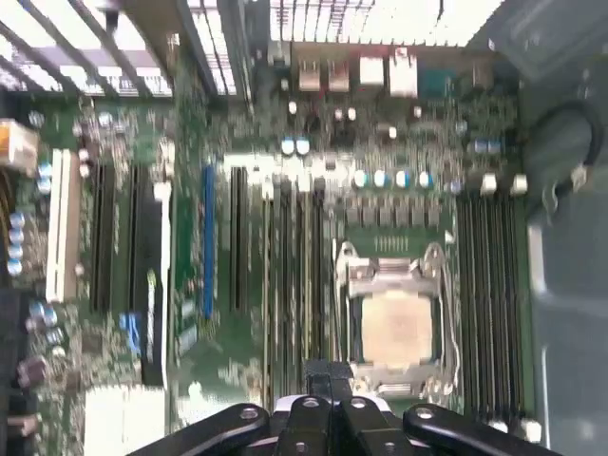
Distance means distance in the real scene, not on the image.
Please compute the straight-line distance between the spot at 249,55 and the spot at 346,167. 8.7 centimeters
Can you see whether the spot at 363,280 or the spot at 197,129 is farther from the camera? the spot at 363,280
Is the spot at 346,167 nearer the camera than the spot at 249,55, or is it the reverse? the spot at 249,55
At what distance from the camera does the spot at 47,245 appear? 22.4 centimeters
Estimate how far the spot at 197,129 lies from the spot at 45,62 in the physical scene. 8.4 centimeters
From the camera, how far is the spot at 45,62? 19.2 centimeters
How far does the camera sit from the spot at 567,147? 21.1 centimeters
